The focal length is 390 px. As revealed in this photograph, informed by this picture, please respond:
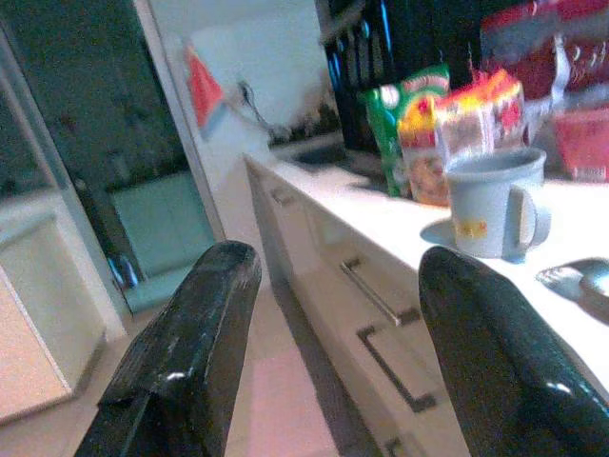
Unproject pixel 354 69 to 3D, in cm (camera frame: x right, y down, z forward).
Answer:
(9.3, -31.0, 76.1)

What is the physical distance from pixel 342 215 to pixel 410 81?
22.8cm

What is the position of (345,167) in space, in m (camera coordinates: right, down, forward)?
(0.091, -0.139, 0.906)

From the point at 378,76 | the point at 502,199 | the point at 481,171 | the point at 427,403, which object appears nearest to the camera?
the point at 502,199

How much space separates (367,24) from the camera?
63.2 centimetres

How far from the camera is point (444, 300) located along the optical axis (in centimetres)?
8.6

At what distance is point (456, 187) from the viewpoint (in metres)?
0.349

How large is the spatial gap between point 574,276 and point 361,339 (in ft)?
1.451

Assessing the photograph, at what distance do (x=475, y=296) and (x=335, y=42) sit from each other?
0.832 m

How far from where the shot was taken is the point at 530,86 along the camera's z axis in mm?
512

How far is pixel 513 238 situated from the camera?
338 millimetres

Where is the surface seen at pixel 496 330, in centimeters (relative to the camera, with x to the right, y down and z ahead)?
(3.2, 1.8, 6.4)

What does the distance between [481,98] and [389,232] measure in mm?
213

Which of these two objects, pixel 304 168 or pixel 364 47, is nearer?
pixel 364 47

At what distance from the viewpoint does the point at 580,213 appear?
0.393 m

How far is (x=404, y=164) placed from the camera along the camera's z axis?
53.3 centimetres

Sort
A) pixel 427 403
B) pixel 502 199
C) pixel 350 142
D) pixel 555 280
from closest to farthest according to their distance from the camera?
1. pixel 555 280
2. pixel 502 199
3. pixel 427 403
4. pixel 350 142

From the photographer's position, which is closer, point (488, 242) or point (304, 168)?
point (488, 242)

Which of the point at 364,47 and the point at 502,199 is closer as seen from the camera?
the point at 502,199

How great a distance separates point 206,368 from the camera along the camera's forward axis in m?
0.061

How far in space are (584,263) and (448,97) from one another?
0.310 m

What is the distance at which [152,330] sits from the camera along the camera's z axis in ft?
0.216

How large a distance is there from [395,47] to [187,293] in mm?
622
